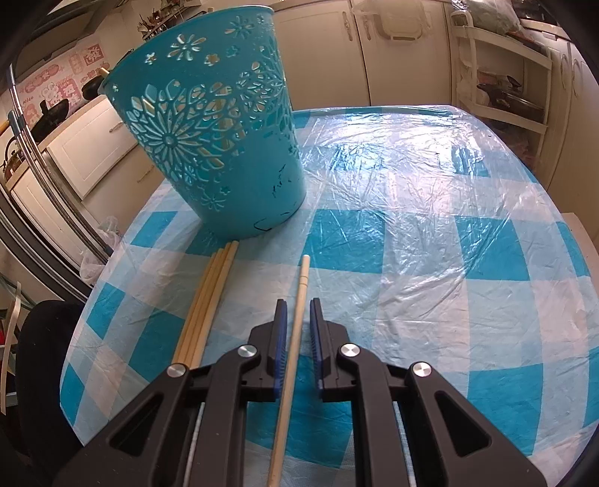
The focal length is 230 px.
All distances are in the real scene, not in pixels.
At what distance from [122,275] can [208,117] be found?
0.652 feet

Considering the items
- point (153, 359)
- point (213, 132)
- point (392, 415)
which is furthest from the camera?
point (153, 359)

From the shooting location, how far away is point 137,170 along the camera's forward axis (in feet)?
3.109

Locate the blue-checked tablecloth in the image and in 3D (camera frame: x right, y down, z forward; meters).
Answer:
[431,262], at (0.082, 0.008, 0.127)

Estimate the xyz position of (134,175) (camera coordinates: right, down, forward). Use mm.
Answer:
(-867, -395, 931)

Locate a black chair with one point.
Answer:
(41, 356)

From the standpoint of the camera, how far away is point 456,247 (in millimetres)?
128

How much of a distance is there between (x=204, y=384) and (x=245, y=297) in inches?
3.24

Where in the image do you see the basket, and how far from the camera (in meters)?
(217, 124), 0.106 meters

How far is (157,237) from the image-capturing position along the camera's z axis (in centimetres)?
22.0

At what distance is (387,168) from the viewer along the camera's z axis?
0.196 m

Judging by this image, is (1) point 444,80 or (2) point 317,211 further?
(1) point 444,80

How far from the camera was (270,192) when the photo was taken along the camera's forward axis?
158 millimetres

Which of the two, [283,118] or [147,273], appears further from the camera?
[147,273]

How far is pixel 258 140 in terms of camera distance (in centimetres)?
12.7

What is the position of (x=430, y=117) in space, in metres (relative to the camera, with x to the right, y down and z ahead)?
(0.181, -0.184, 0.242)

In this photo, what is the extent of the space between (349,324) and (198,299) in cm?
10.3

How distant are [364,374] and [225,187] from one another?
0.428ft

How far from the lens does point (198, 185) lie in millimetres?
136

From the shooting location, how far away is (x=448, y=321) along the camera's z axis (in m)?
0.102

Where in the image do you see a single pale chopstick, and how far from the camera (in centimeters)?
(304, 274), 14.5 centimeters
